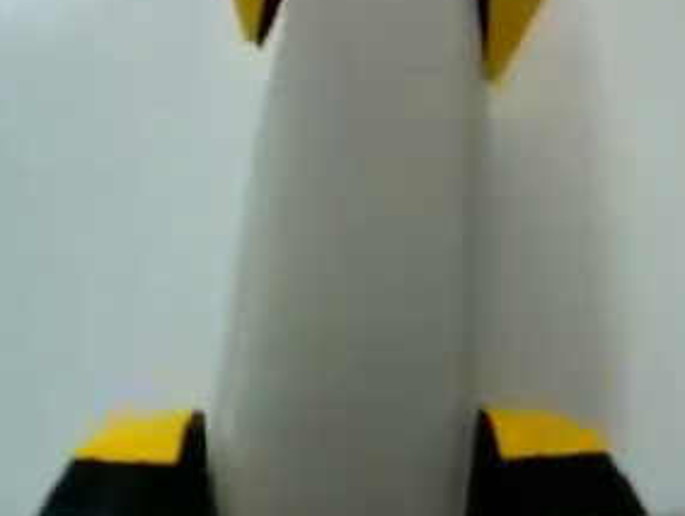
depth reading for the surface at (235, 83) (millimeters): 174
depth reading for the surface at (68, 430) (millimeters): 146
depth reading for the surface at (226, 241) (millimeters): 157
